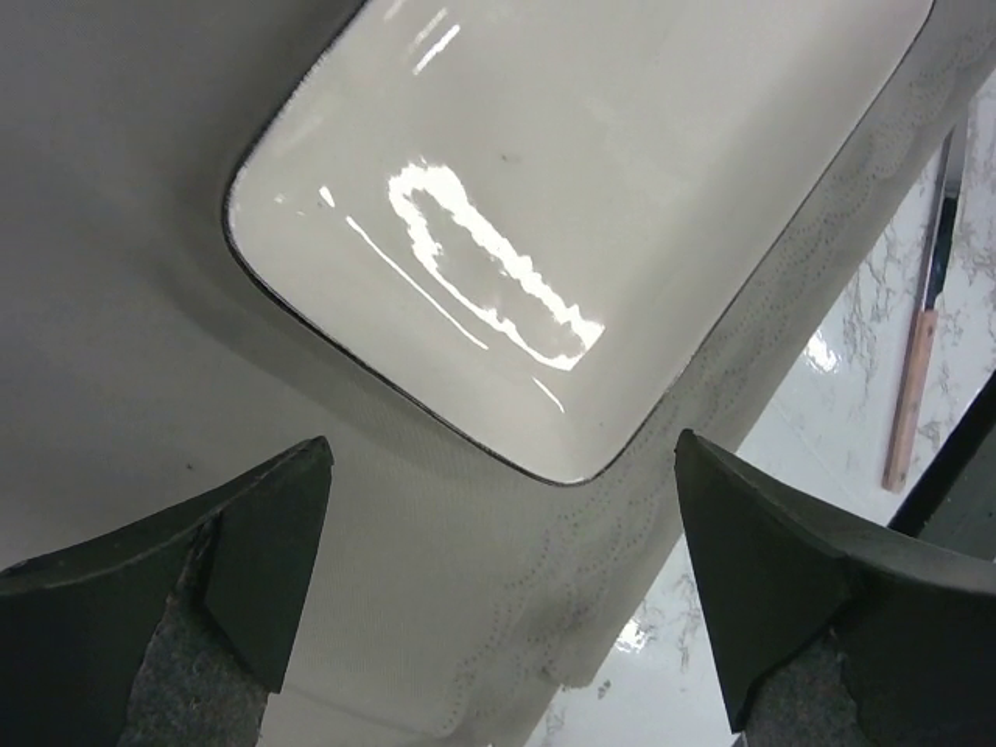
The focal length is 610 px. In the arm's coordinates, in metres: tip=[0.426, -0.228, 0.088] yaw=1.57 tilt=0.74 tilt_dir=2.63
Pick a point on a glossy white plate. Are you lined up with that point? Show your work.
Glossy white plate: at (517, 201)
Where the gripper would land if it went straight down: (426, 390)
Error right in the picture ≈ 0.035 m
Error up in the picture ≈ 0.061 m
Picture right, in the arm's axes = (cos(yaw), sin(yaw)) = (cos(1.57), sin(1.57)) = (0.001, 1.000)
Picture up, in the arm's axes = (-sin(yaw), cos(yaw)) = (-1.000, 0.001)
Move = error right × picture right + error up × picture up = 0.035 × (0.001, 1.000) + 0.061 × (-1.000, 0.001) = (-0.061, 0.035) m
New position = tip + move = (0.426, -0.228) + (-0.061, 0.035) = (0.365, -0.193) m
Distance to move = √((-0.061)² + 0.035²) = 0.070 m
Lined up (within 0.02 m)? 0.070 ≥ 0.02, so no
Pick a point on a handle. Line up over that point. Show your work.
Handle: at (918, 358)
Where the gripper would land if it went straight down: (426, 390)
Error right in the picture ≈ 0.298 m
Error up in the picture ≈ -0.023 m, ignoring height (the point only appears above the landing spot because of the viewpoint)
Picture right, in the arm's axes = (cos(yaw), sin(yaw)) = (cos(1.57), sin(1.57)) = (0.001, 1.000)
Picture up, in the arm's axes = (-sin(yaw), cos(yaw)) = (-1.000, 0.001)
Move = error right × picture right + error up × picture up = 0.298 × (0.001, 1.000) + (-0.023) × (-1.000, 0.001) = (0.023, 0.298) m
New position = tip + move = (0.426, -0.228) + (0.023, 0.298) = (0.449, 0.070) m
Distance to move = √(0.023² + 0.298²) = 0.299 m
Lined up to begin with (within 0.02 m)? 0.299 ≥ 0.02, so no
